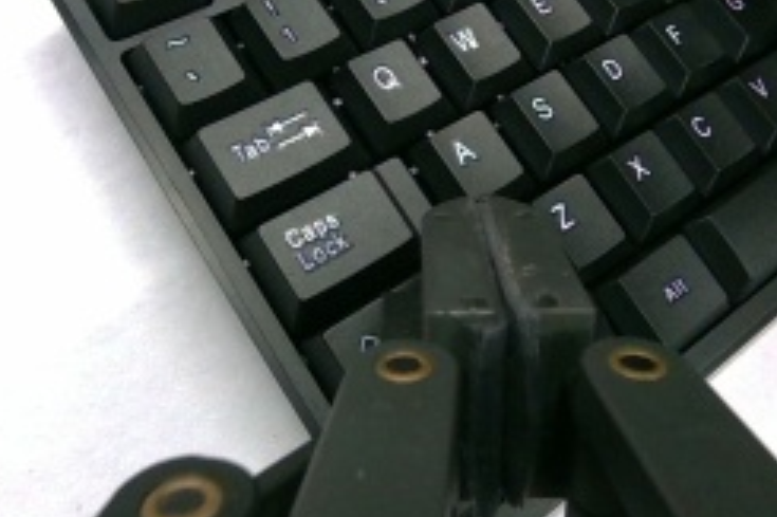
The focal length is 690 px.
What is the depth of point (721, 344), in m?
0.123
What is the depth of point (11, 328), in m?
0.110
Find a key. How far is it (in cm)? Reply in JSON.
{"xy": [264, 157], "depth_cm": 11.1}
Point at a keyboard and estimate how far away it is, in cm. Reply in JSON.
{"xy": [413, 23], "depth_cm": 13.0}
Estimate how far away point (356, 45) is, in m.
0.128
